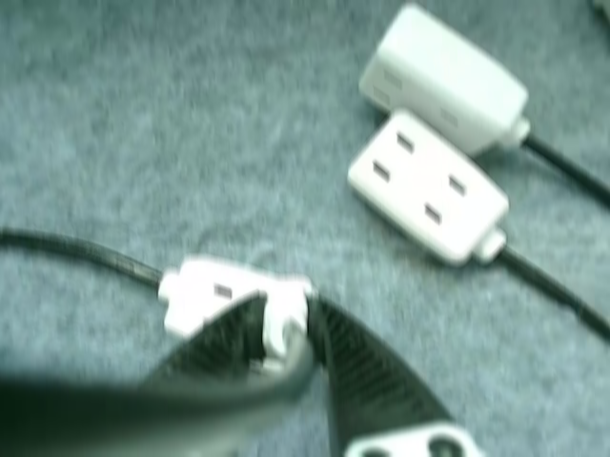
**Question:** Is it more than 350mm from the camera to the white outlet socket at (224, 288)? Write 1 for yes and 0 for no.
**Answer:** 0

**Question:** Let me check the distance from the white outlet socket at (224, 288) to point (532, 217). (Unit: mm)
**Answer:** Approximately 112mm

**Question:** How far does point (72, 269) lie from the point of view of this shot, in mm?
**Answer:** Approximately 178mm

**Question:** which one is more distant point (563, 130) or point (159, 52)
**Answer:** Point (159, 52)

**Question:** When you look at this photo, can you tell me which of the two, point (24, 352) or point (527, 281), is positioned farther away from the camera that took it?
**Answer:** Point (24, 352)

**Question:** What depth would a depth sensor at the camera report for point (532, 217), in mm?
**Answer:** Approximately 154mm

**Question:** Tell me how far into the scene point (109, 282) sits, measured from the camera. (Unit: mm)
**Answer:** Approximately 175mm

